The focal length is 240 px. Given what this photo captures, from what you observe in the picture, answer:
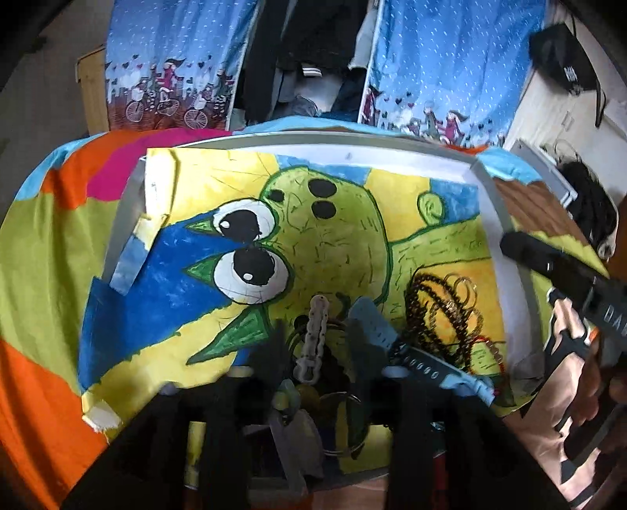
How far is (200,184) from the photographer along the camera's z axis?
180 millimetres

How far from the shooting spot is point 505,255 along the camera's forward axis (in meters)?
0.119

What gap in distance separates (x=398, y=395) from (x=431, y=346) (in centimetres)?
11.3

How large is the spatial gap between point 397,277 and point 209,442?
0.166m

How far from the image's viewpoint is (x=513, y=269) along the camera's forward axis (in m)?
0.181

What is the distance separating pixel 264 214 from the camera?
7.33 inches

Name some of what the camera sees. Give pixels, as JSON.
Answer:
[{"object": "pale chunky-link bracelet", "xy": [316, 337]}]

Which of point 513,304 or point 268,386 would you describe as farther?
point 513,304

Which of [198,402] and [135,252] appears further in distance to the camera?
[135,252]

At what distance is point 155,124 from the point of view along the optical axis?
26.66 inches

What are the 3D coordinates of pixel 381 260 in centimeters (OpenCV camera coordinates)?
(5.2, -0.3, 18.3)

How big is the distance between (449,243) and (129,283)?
0.269 meters

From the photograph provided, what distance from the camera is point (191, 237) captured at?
0.172 m

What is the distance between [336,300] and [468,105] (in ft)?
3.039

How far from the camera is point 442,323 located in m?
0.169

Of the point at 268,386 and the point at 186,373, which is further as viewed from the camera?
the point at 186,373

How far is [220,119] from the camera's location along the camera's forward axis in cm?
71.0

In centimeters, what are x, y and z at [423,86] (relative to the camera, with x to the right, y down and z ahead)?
(38.3, -62.9, 61.4)
